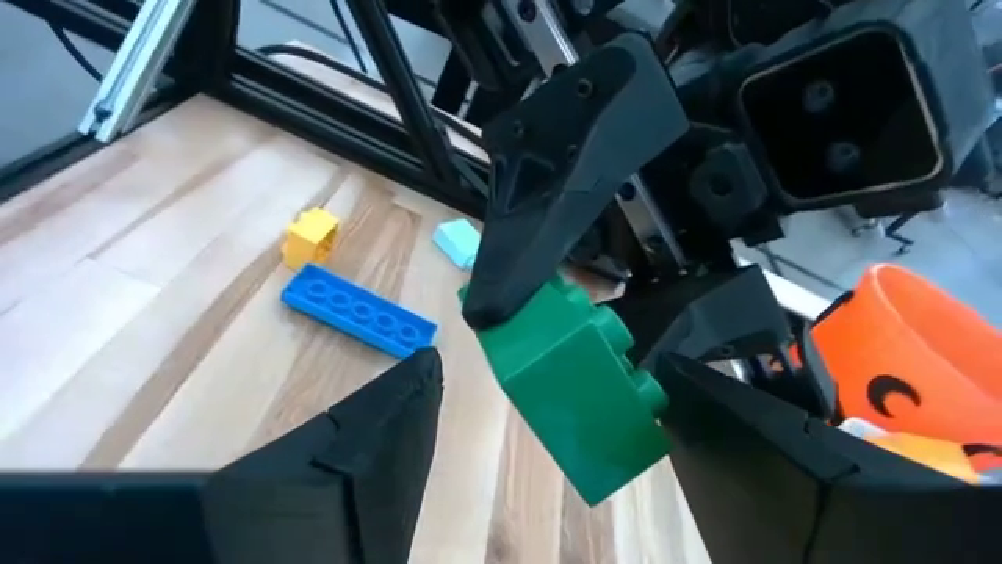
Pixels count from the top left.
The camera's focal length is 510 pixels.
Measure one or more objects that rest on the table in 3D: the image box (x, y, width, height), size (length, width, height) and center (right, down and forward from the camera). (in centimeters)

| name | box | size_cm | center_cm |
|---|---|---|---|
| yellow toy block | [282, 208, 58, 63] | [3.2, 2.5, 3.0] | [-12.9, -2.6, 34.4] |

